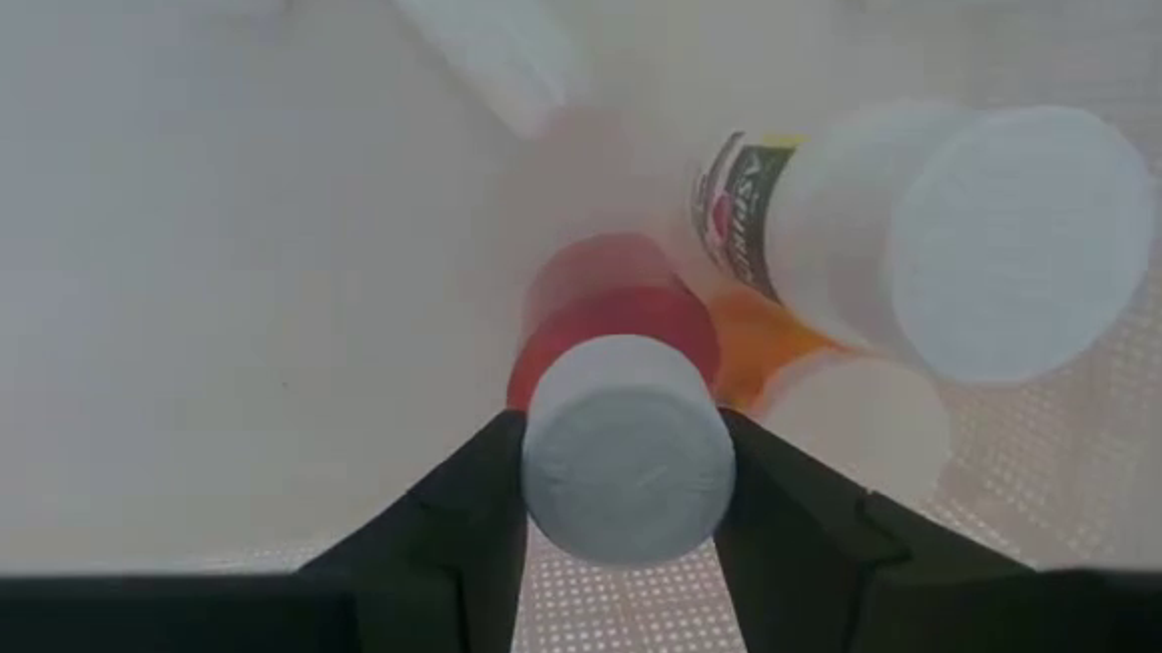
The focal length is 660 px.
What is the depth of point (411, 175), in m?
0.17
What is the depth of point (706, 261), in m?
0.19
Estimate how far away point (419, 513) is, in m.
0.07
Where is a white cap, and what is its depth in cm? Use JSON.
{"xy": [630, 451], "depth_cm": 8.7}
